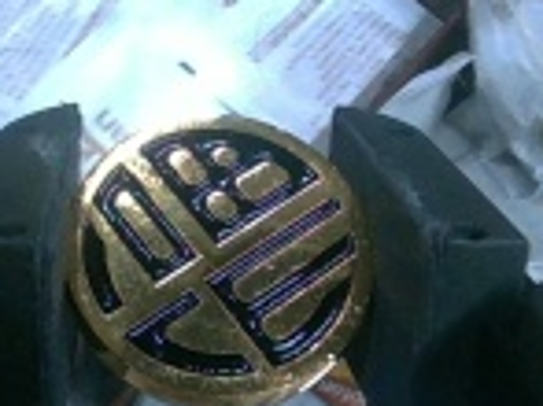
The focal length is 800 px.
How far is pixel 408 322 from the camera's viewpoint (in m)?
0.083

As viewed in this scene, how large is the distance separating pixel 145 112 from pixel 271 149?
0.302 ft

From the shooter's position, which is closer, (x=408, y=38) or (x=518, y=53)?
(x=518, y=53)

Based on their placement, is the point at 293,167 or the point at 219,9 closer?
the point at 293,167

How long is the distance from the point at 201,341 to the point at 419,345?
2.3cm

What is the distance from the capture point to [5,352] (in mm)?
72

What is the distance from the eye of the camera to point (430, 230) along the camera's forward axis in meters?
0.080

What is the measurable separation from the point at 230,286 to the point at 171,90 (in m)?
0.109

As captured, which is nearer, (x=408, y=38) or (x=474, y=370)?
(x=474, y=370)

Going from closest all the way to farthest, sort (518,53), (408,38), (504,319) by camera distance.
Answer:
(504,319) → (518,53) → (408,38)

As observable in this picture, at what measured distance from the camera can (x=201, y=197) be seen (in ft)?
0.316

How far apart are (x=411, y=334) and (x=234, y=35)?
14.1 centimetres

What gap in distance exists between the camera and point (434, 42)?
190mm

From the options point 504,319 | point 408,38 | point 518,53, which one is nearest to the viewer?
point 504,319

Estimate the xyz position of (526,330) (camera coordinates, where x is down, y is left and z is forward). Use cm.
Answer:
(1.1, -2.2, 7.6)

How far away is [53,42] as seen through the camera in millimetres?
197

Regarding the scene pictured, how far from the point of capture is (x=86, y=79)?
18.3 cm

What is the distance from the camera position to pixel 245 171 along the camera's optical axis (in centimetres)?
9.9

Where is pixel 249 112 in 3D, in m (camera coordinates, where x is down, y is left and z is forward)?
(-0.023, 0.006, 0.200)

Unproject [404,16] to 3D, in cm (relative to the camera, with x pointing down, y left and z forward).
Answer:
(-5.2, -3.6, 22.8)

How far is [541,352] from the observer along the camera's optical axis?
7.3 cm

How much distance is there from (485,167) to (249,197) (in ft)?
0.401

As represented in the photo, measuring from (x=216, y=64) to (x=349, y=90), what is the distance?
3.5 cm
